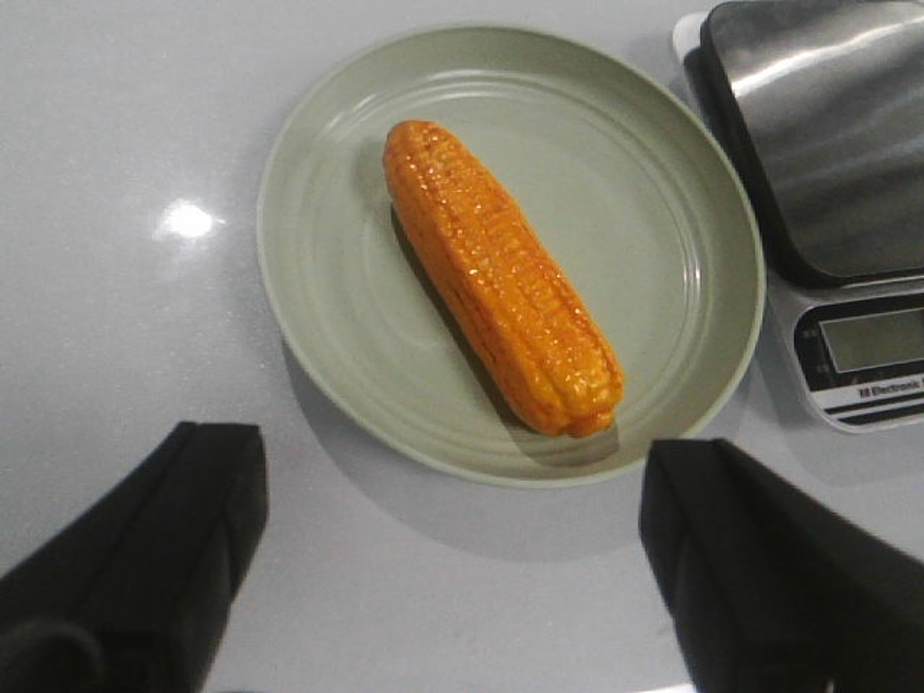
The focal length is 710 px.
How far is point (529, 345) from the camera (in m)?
0.238
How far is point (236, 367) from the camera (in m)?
0.261
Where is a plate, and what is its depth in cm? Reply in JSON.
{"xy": [624, 184], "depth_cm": 31.3}
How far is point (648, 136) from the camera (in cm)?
31.6
